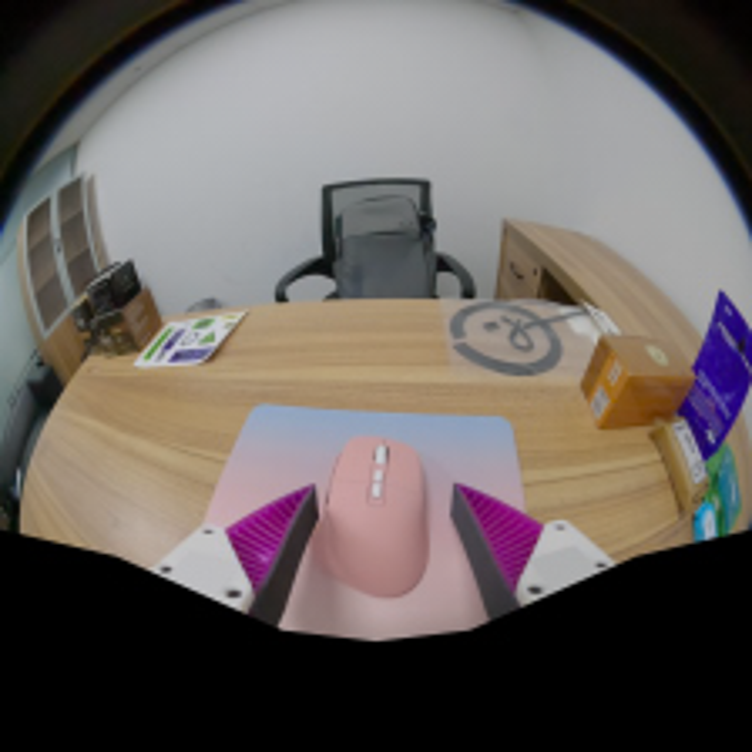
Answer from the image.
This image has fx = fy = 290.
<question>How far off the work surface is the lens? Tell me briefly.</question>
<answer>The lens's height over the work surface is 0.215 metres.</answer>
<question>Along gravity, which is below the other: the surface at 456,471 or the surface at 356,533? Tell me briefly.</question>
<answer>The one that's lower is the surface at 456,471.</answer>
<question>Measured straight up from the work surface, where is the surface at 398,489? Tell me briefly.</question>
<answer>Measured up from the work surface, the surface at 398,489 is at 0.031 metres.</answer>
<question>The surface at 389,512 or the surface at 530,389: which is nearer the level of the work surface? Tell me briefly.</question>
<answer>The one that's lower is the surface at 530,389.</answer>
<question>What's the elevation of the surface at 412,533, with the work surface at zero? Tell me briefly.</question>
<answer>The surface at 412,533 is 0.025 metres above the work surface.</answer>
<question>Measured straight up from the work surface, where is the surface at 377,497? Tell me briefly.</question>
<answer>The surface at 377,497 is 0.035 metres above the work surface.</answer>
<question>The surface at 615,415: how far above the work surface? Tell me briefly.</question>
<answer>Relative to the work surface, the height of the surface at 615,415 is 0.023 metres.</answer>
